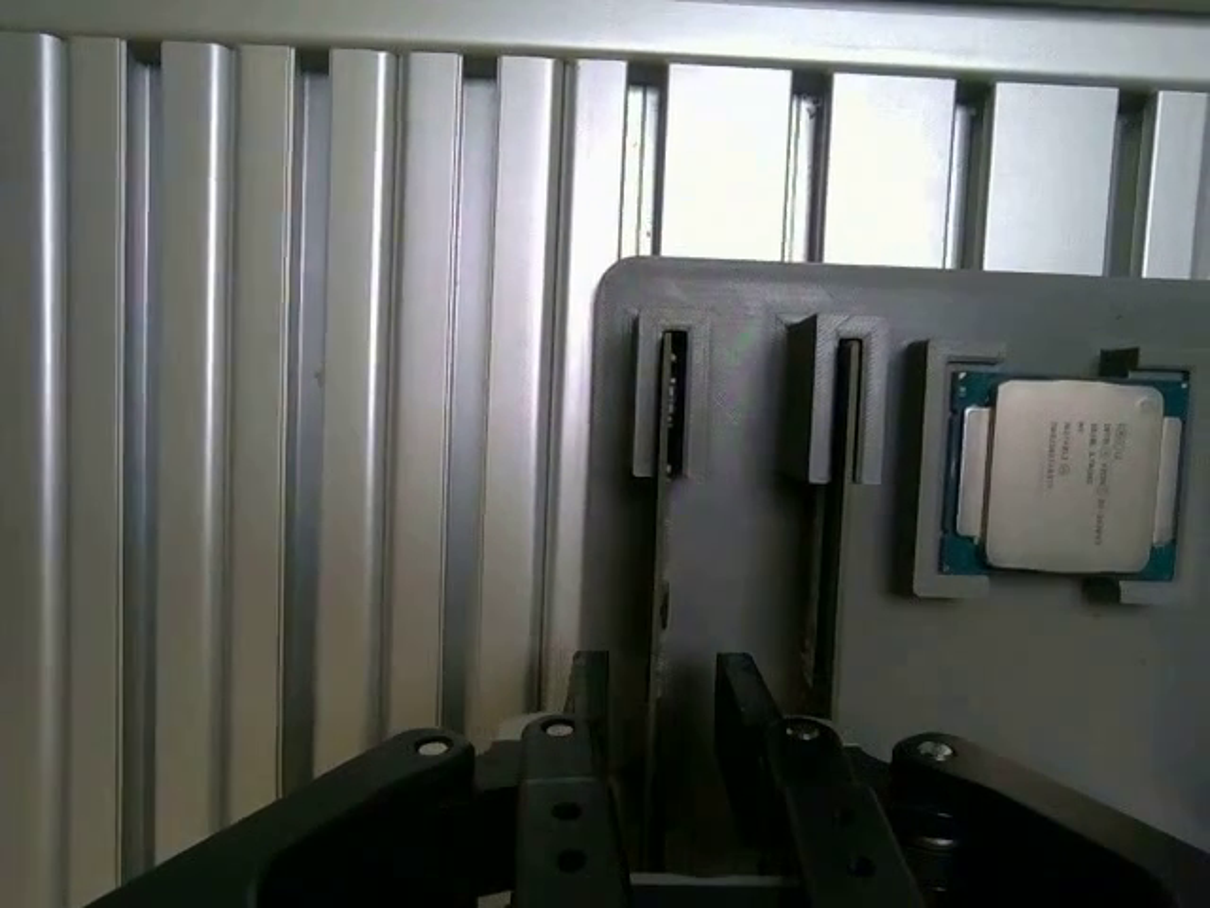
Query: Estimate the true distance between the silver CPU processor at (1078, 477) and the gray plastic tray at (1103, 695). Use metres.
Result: A straight line from the silver CPU processor at (1078, 477) to the gray plastic tray at (1103, 695) would be 0.058 m long.
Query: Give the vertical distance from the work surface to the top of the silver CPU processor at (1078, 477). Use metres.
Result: The top of the silver CPU processor at (1078, 477) is 0.022 m above the work surface.
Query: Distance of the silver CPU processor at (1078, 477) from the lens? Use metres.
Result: The distance from the camera to the silver CPU processor at (1078, 477) is 0.161 m.
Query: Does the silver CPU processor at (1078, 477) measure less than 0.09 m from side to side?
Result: Yes
